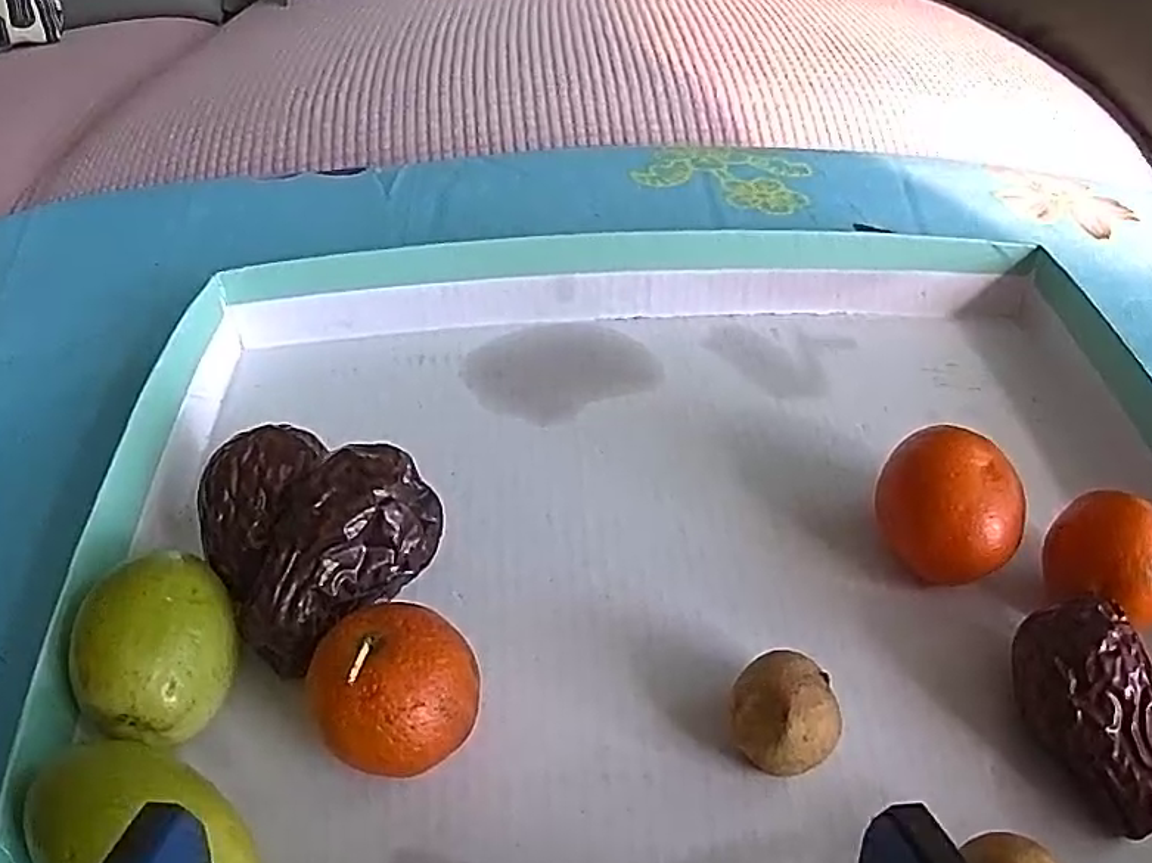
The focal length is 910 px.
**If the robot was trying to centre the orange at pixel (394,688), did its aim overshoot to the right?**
Yes.

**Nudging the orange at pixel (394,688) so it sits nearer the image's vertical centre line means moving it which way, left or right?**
Right.

